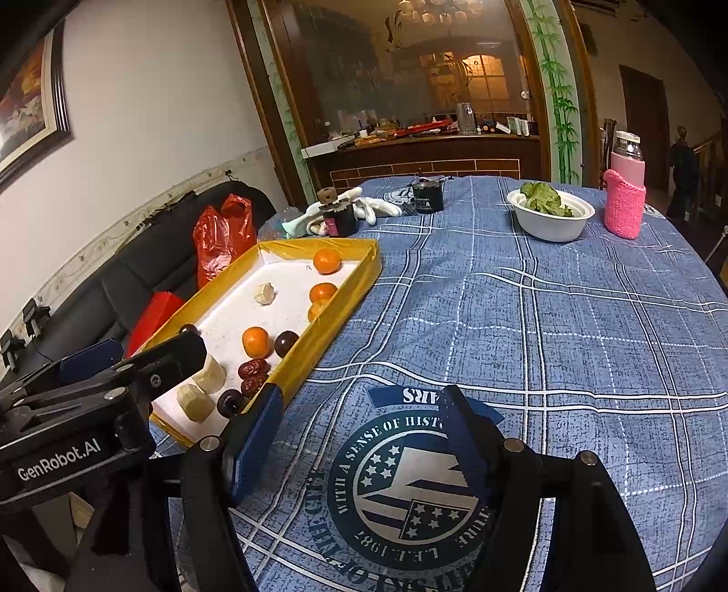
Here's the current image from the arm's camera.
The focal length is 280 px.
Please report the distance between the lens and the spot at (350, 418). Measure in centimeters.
Approximately 19.6 cm.
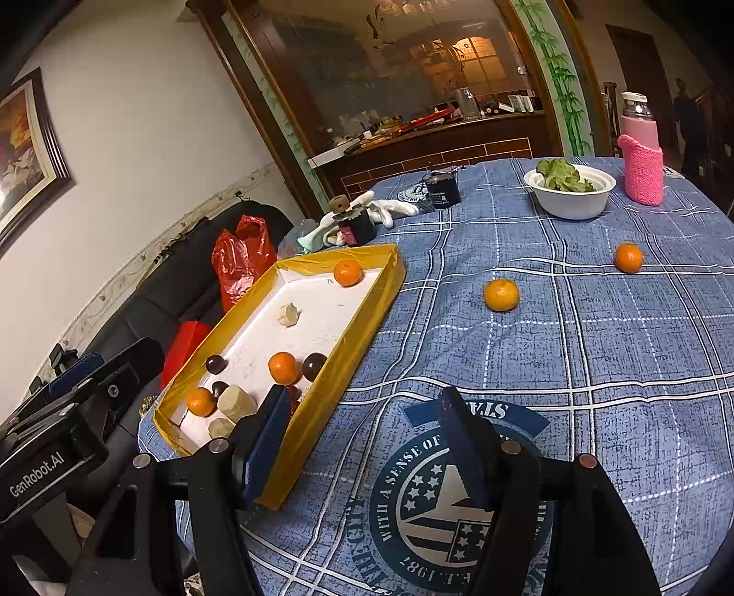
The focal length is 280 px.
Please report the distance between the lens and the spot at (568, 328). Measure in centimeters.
Approximately 19.5 cm.
